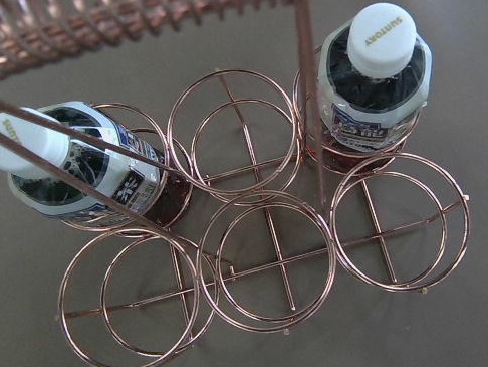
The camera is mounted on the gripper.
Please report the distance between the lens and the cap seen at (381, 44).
I'd estimate 21.2 centimeters.

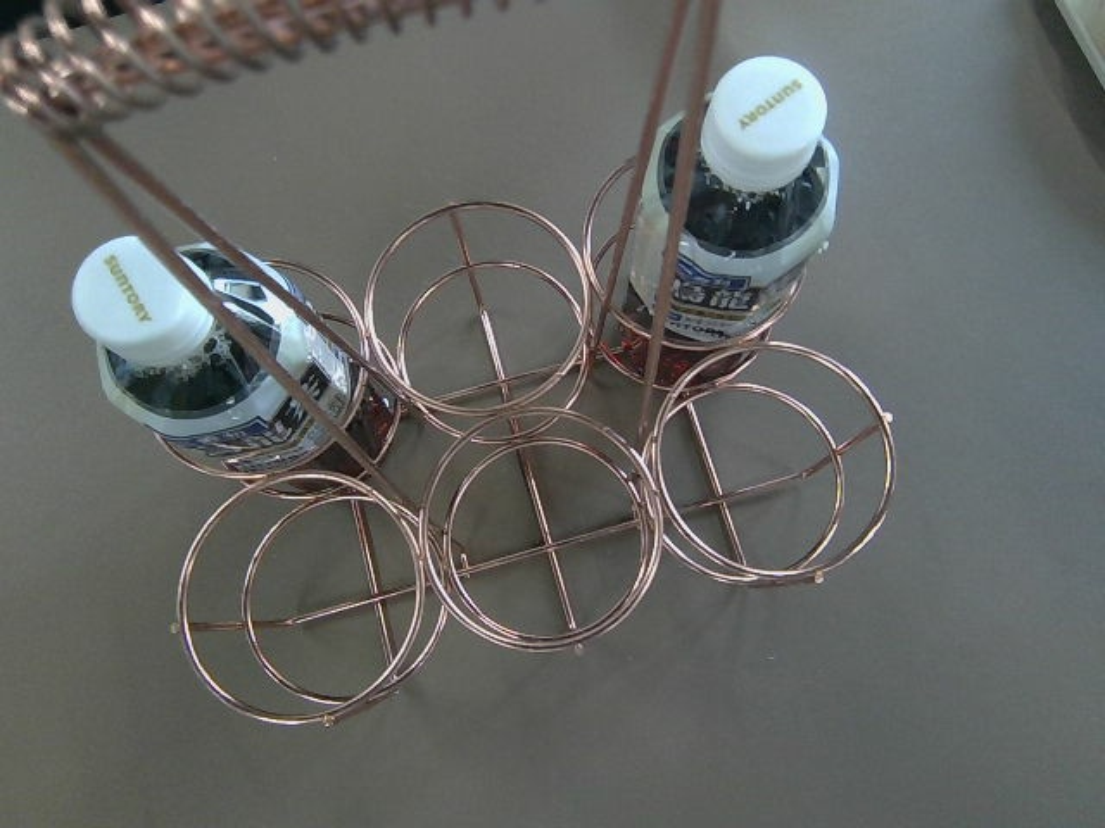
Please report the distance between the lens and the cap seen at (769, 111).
I'd estimate 21.1 centimeters.

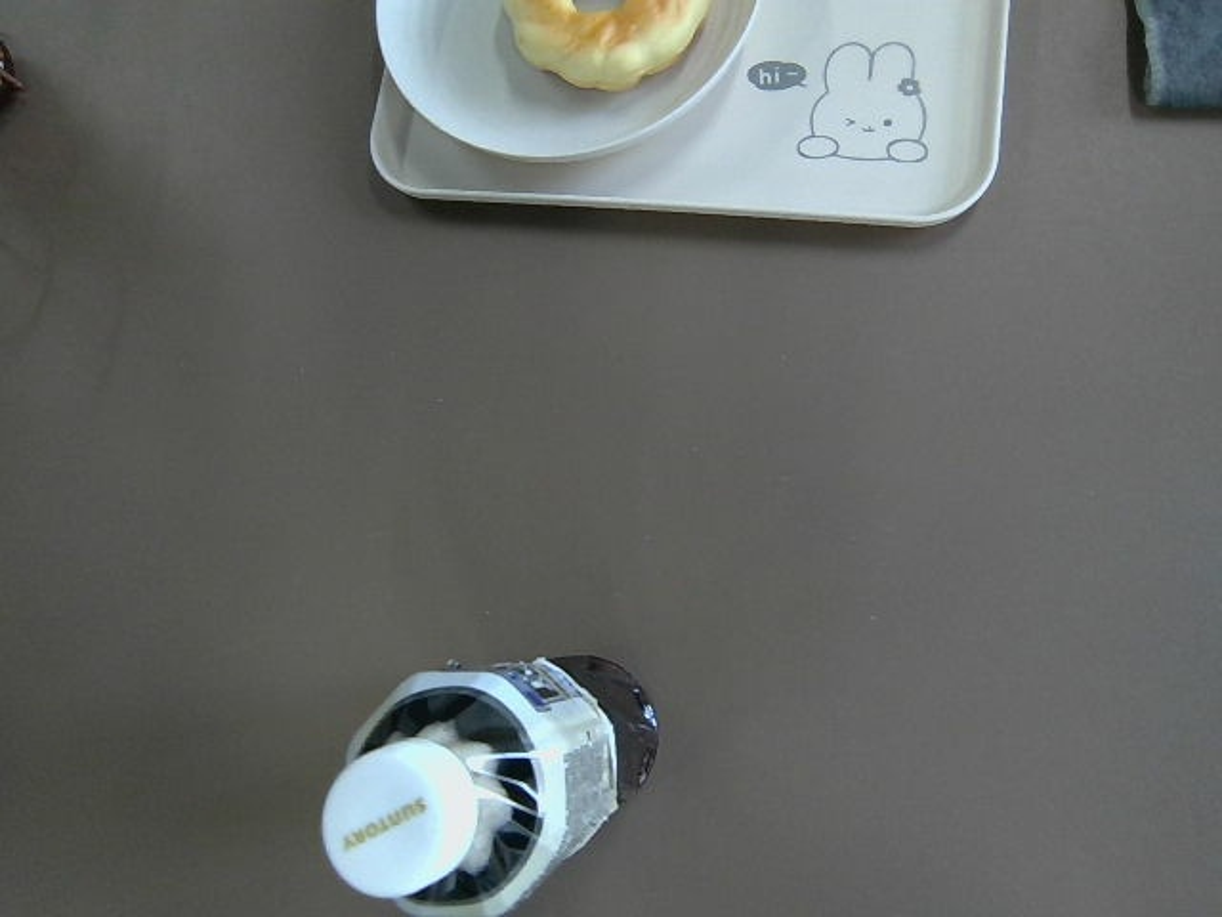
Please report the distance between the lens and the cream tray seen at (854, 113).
I'd estimate 42.1 centimeters.

